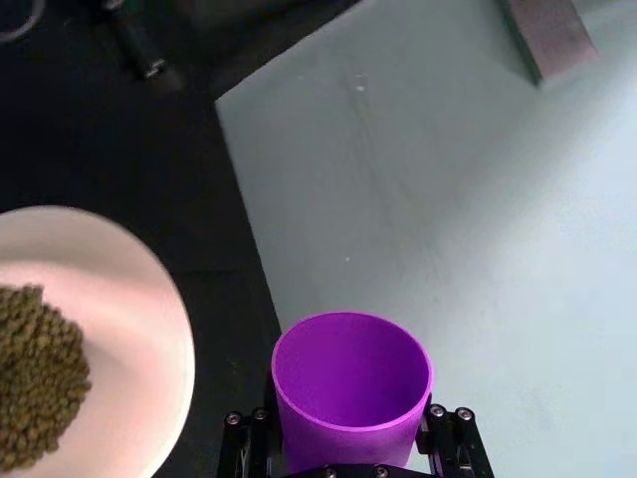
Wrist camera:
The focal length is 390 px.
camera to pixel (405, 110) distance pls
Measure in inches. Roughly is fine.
30 inches
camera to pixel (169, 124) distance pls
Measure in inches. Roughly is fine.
17 inches
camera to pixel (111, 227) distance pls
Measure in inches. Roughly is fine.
8 inches
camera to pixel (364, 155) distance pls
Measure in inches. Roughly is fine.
31 inches
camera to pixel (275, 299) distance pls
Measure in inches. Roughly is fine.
33 inches
